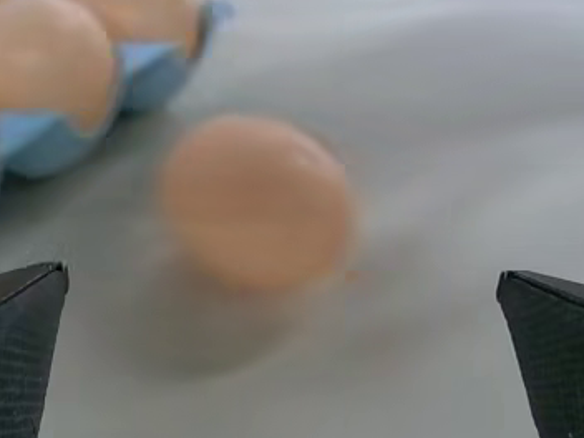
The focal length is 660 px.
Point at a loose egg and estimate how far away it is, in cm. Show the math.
Location: (256, 203)
Edges: (158, 198), (352, 210)
Apparent span = sqrt((352 - 158)^2 + (210 - 198)^2) = 194 px
Actual span: about 4.4 cm
Depth = focal length * actual span / apparent span = 660 * 4.4 / 194 = 15.0 cm
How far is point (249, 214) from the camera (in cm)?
13.7
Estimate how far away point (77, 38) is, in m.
0.162
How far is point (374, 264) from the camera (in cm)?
16.5
